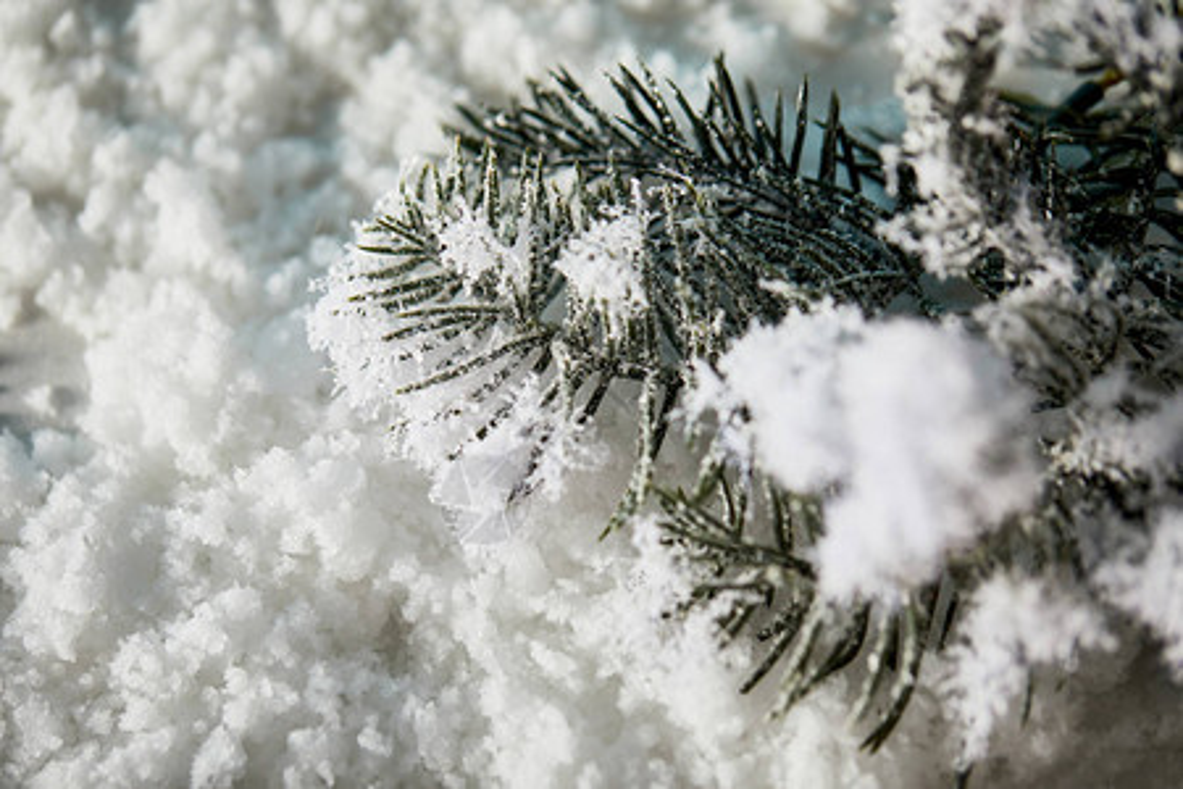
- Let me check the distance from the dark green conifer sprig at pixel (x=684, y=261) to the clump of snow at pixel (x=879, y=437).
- Approx. 2.4 inches
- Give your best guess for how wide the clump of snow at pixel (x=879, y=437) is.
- Approx. 1.9 inches
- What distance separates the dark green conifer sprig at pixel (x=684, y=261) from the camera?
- Approx. 9.9 inches
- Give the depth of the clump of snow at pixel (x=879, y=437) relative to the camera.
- Approx. 8.0 inches
